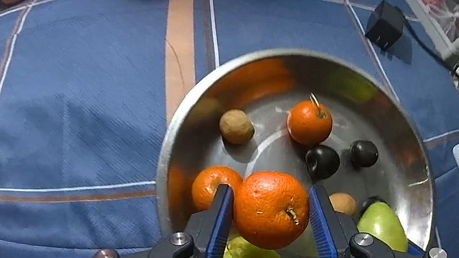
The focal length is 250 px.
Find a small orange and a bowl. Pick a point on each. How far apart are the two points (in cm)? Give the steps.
Small orange: pixel (205, 184), depth ≈ 15.2 cm
Bowl: pixel (264, 82), depth ≈ 20.9 cm
Difference across the image ≈ 8.1 cm
Depth difference = 20.9 - 15.2 = 5.7 cm
Straight-line distance = √(difference across the image² + depth difference²) = √(8.1² + 5.7²) = 9.9 cm
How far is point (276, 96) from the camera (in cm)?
21.9
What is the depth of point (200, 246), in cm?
7.4
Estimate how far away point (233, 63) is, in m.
0.186
